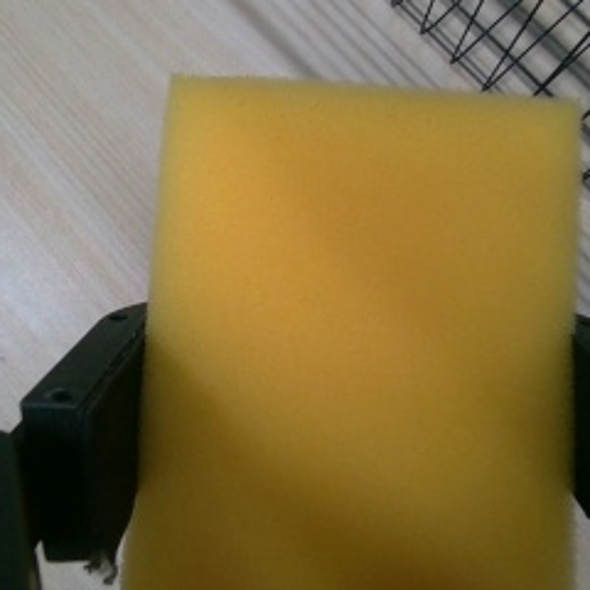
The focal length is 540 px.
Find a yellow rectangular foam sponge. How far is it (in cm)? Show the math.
Pixel: (355, 419)
Endpoints: (149, 333), (569, 343)
Apparent size = √((569 - 149)² + (343 - 333)²) = 420 px
Real size ≈ 6.6 cm
Distance = focal length × real size / apparent size = 540 × 6.6 / 420 = 8.5 cm
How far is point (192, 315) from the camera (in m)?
0.082
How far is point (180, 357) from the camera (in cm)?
8.2
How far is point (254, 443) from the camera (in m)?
0.080
